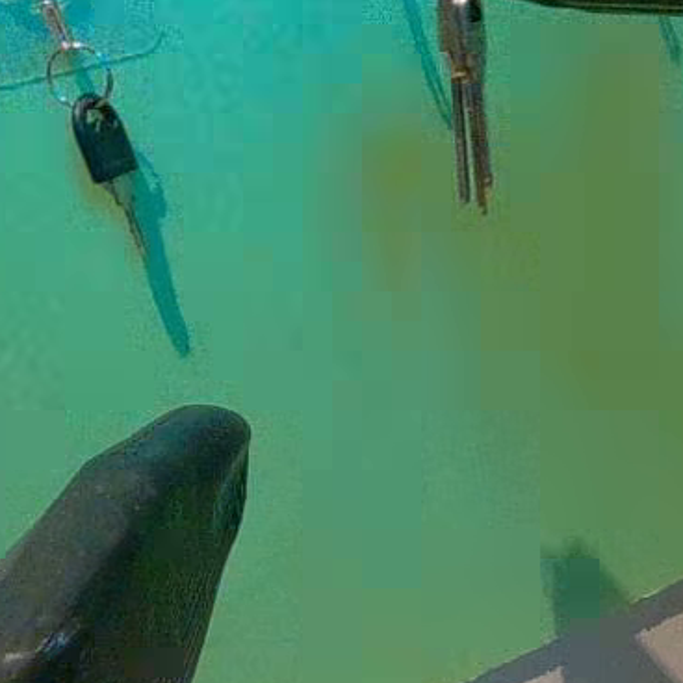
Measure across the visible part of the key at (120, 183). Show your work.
Real size ≈ 4.6 cm
Opposite edges: (85, 95), (146, 248)
Apparent size = √((146 − 85)² + (248 − 95)²) = 165 px
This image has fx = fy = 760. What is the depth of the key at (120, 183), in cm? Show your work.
Distance = focal length × real size ÷ apparent size = 760 × 4.6 ÷ 165 = 21.2 cm
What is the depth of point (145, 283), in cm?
23.7
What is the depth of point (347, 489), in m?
0.292
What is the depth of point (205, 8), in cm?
21.7
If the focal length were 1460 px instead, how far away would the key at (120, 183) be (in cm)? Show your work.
Distance = focal length × real size ÷ apparent size = 1460 × 4.6 ÷ 165 = 40.7 cm
